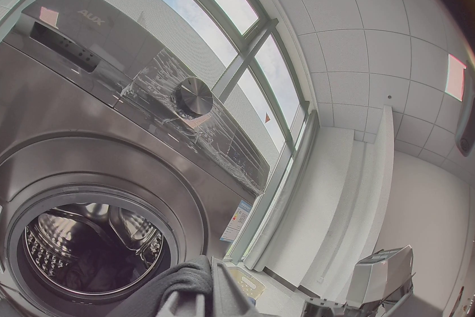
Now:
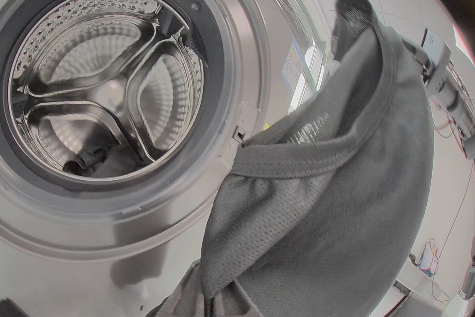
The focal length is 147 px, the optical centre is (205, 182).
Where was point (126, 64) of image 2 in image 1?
hidden
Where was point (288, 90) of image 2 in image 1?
[227, 242]
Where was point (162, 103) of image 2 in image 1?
hidden
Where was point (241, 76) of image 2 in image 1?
[184, 253]
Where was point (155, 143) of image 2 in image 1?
[132, 237]
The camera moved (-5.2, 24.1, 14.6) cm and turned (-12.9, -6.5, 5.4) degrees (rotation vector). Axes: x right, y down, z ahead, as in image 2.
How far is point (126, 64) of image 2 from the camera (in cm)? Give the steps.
Same point in image 1: hidden, so can't triangulate
Depth ≈ 29.2 cm
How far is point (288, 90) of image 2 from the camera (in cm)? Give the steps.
Same point in image 1: (227, 242)
Lens distortion: too large to triangulate
Depth ≈ 23.3 cm
